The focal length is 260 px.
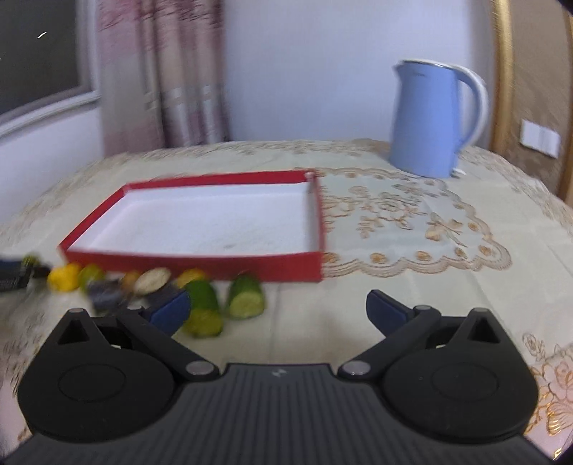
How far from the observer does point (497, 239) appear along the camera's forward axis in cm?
27.2

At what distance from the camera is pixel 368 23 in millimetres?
817

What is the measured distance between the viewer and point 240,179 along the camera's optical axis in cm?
39.1

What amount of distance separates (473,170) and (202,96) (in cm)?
111.1

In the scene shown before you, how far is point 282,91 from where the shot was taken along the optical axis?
1174 mm

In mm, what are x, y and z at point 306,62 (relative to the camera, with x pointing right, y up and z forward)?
(133, 755, 1048)

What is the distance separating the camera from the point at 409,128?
0.45 meters

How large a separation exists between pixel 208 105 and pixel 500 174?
1.18 m

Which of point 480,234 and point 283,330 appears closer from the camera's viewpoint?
point 283,330

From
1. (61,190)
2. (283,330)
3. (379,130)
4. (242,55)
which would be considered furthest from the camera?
(242,55)

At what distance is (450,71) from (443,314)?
440mm

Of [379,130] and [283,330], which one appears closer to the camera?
[283,330]

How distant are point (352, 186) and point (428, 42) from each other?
86.0 cm

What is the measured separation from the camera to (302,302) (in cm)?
22.1

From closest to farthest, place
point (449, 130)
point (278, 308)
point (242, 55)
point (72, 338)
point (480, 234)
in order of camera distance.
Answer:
point (72, 338) → point (278, 308) → point (480, 234) → point (449, 130) → point (242, 55)

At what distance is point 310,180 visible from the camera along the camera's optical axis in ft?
1.26

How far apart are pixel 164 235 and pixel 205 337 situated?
0.560 feet

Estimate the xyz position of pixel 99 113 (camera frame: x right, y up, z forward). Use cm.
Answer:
(-74.9, 48.0, 86.7)

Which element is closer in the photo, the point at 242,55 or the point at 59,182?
the point at 59,182

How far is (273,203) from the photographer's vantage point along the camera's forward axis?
0.37 meters

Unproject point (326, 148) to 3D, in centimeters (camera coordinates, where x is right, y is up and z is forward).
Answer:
(11.7, 18.9, 61.4)

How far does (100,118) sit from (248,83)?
29.36 inches

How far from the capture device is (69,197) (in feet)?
1.56
